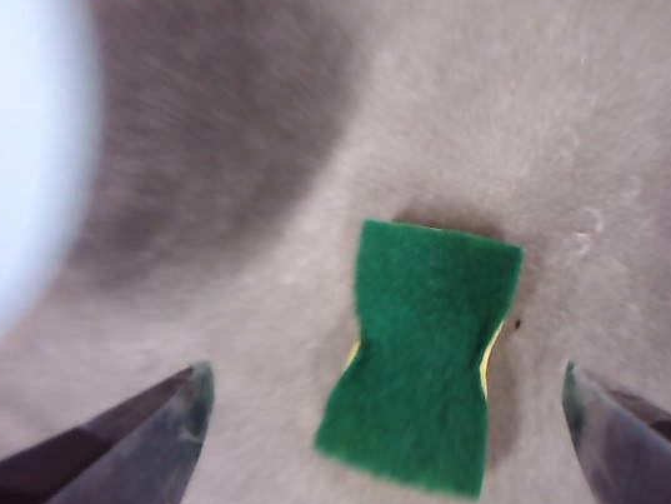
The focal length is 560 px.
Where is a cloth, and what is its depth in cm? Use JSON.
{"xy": [424, 358], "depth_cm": 22.6}
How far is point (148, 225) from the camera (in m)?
0.284
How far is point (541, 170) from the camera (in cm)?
26.2
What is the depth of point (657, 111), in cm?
25.8
